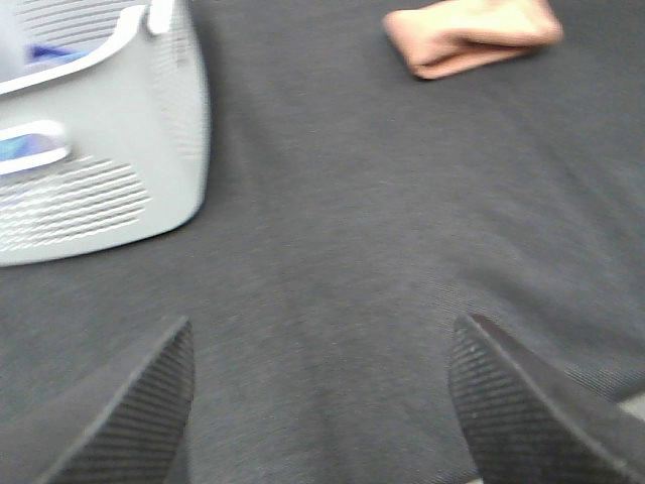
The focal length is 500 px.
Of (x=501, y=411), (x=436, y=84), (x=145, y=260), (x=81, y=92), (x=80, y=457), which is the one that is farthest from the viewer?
(x=436, y=84)

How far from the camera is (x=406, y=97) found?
557 millimetres

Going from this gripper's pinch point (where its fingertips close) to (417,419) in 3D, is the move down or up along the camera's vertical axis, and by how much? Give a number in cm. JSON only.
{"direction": "down", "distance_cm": 10.3}

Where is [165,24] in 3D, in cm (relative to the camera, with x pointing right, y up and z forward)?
(-13.0, 16.4, 42.1)

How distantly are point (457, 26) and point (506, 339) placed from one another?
52.6cm

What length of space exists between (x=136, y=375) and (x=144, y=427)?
1.0 centimetres

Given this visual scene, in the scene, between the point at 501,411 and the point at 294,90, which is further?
the point at 294,90

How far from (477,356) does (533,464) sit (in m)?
0.025

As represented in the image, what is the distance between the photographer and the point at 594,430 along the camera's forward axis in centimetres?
7.2

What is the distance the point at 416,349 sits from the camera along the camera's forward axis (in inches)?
14.58

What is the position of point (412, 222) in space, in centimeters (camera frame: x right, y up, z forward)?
(8.3, -0.2, 44.6)

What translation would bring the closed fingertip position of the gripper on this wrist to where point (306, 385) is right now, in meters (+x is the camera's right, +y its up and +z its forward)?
(-0.010, -0.089, 0.242)

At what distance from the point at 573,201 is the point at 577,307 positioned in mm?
107

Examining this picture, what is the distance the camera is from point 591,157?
46.8cm

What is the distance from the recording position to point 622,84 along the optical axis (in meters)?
0.527

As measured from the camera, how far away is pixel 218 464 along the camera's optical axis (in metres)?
0.336

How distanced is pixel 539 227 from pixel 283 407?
25.8cm

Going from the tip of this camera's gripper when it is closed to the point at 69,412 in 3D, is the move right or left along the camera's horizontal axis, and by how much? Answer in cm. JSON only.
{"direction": "left", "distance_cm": 3.8}

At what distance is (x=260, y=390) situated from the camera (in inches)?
14.37

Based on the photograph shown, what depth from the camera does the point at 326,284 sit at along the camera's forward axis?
416 mm

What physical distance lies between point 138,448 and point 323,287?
0.328 metres

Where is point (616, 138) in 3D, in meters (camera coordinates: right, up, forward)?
(0.283, 0.078, 0.480)

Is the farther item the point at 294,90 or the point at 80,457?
the point at 294,90

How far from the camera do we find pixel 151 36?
1.283 ft

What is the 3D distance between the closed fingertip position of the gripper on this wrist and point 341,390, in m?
0.254

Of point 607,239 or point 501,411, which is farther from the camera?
point 607,239

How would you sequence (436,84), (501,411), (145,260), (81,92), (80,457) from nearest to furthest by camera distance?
1. (80,457)
2. (501,411)
3. (81,92)
4. (145,260)
5. (436,84)
